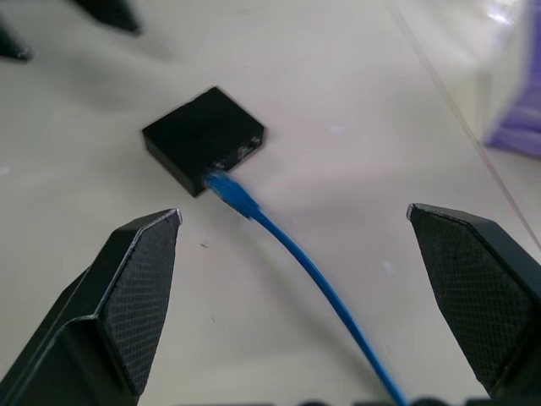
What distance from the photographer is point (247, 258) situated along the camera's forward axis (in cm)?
17.3

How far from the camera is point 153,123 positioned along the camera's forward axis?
19.8 cm

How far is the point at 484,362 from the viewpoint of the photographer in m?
0.07

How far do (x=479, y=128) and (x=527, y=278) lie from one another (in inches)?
9.09

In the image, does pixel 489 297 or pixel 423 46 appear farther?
pixel 423 46

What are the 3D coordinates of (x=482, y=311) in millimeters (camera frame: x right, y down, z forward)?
(44, 22, 67)

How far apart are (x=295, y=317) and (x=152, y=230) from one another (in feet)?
0.34

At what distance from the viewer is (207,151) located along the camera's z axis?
0.19 meters

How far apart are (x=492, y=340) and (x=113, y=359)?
0.239ft

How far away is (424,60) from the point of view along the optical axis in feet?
0.93

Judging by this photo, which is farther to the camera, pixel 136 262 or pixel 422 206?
pixel 422 206

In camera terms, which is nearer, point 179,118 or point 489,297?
point 489,297

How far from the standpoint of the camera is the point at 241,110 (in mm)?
211

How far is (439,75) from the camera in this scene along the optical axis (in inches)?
10.82

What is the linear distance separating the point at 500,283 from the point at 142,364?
7.4 centimetres

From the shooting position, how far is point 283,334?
15.6cm

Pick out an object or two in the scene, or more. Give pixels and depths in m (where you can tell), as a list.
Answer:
- cable [303,260]
- box [204,139]: 0.195 m

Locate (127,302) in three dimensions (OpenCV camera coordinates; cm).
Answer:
(-2.7, 2.0, 6.5)
